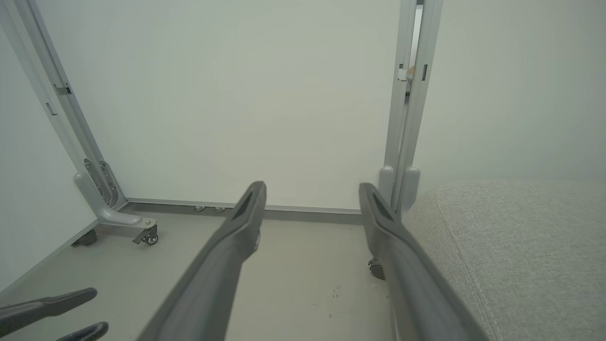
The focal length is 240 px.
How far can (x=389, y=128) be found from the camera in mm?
611

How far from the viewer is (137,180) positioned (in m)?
0.833

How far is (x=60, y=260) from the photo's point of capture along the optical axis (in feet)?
2.391

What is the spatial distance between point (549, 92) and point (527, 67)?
85 millimetres

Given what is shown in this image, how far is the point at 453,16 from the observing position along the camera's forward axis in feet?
1.564

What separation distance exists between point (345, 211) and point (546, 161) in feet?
1.787

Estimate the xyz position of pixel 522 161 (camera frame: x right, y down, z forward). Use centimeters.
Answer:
(57.2, -2.4, 58.9)

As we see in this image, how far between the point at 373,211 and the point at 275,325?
556 millimetres

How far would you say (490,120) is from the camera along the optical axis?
558 mm

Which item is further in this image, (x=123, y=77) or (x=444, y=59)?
(x=123, y=77)

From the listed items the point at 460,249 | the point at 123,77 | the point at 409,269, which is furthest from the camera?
the point at 123,77

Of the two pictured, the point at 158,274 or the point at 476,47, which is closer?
the point at 476,47

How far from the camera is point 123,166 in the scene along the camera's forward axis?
81.3 centimetres

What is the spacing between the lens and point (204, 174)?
774mm

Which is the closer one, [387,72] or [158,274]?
[387,72]

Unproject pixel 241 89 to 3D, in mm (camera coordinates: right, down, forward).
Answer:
(-164, -216, 621)

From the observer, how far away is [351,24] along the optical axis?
20.25 inches

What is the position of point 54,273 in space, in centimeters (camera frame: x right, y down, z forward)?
(-76.9, 31.8, 68.5)

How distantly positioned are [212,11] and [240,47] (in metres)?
0.099

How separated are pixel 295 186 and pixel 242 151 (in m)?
0.193

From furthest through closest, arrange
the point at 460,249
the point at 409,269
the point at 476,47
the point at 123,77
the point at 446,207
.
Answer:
the point at 123,77 → the point at 476,47 → the point at 446,207 → the point at 460,249 → the point at 409,269

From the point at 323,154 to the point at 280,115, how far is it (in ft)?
0.539

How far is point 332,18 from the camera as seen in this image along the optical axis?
515 mm
